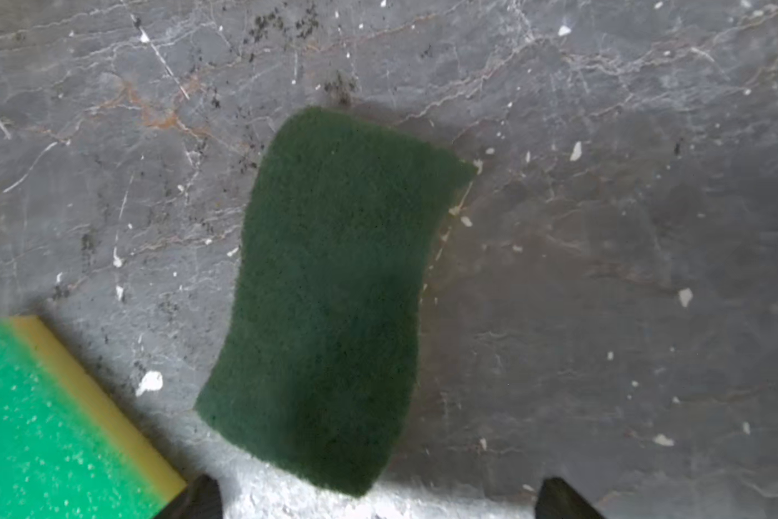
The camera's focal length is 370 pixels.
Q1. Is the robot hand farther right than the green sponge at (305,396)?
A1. yes

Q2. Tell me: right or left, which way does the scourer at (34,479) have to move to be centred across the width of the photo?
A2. right

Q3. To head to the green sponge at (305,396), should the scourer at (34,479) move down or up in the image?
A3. up

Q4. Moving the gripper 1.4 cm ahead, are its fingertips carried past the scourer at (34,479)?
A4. no

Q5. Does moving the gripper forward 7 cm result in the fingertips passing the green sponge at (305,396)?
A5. yes

